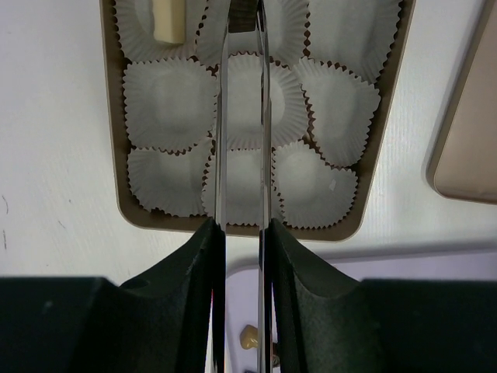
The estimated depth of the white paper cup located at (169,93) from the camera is 22.8 centimetres.
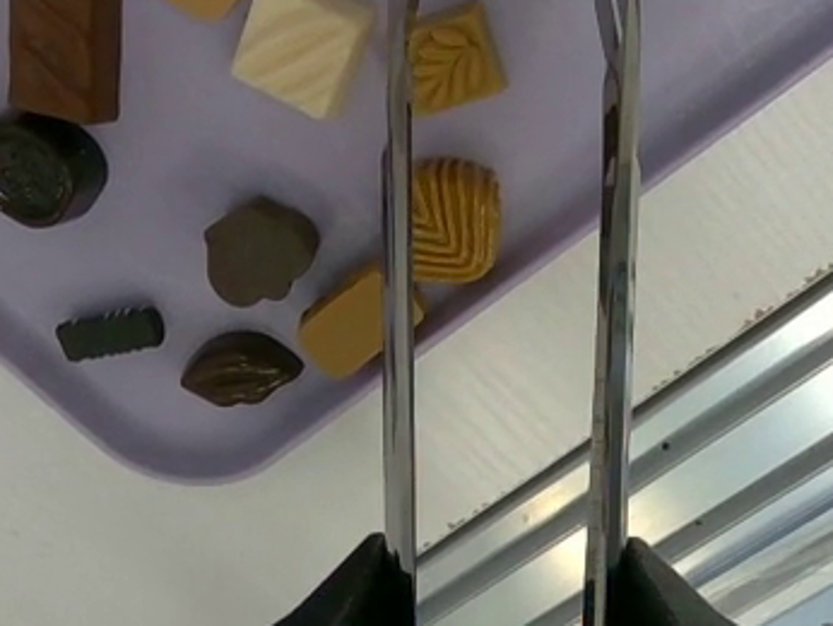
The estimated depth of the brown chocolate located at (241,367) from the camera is 25.4 centimetres.
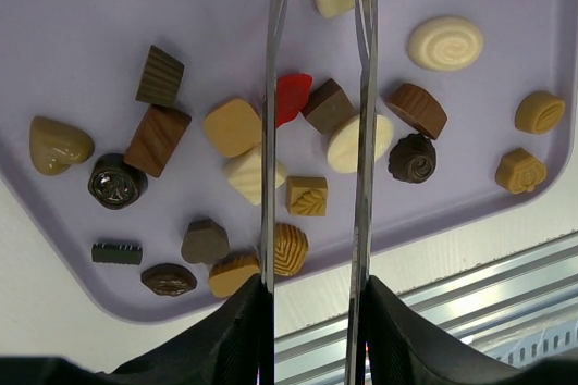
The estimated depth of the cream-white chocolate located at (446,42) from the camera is 21.5 centimetres.
